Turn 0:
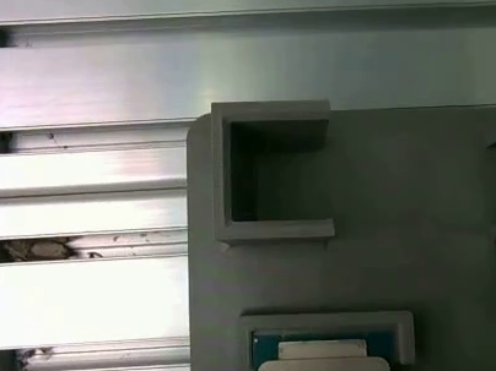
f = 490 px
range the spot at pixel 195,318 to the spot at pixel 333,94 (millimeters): 95
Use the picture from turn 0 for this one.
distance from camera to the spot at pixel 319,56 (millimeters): 183
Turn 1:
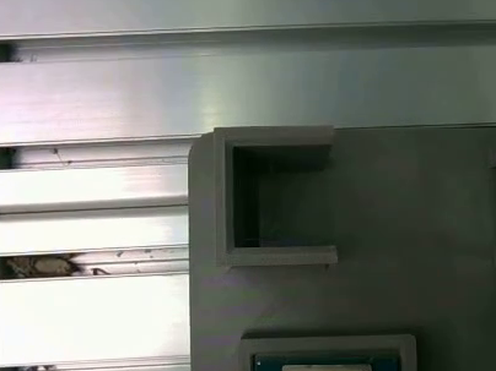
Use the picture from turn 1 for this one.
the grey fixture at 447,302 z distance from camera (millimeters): 161
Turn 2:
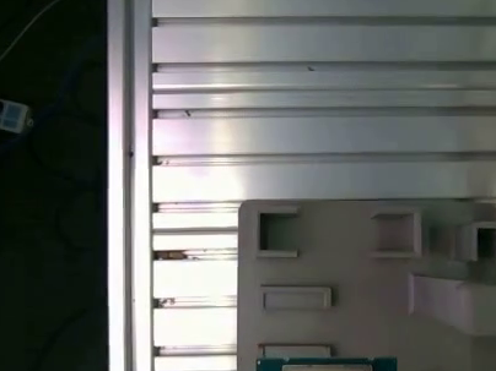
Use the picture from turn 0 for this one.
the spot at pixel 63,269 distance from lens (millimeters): 180
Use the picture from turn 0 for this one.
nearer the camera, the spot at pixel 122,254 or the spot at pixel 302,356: spot at pixel 302,356
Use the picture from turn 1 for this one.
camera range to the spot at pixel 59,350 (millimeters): 176
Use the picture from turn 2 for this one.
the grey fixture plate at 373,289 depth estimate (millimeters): 385
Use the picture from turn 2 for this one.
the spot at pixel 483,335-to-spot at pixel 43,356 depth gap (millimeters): 970
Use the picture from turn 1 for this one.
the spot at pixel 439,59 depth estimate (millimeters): 179
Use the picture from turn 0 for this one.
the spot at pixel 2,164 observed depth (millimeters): 187
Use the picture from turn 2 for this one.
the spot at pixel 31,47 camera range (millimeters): 1327
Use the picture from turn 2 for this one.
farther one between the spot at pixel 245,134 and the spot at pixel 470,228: spot at pixel 245,134
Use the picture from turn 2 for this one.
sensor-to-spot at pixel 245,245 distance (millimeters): 398
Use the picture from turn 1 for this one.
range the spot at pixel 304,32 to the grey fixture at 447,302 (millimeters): 112
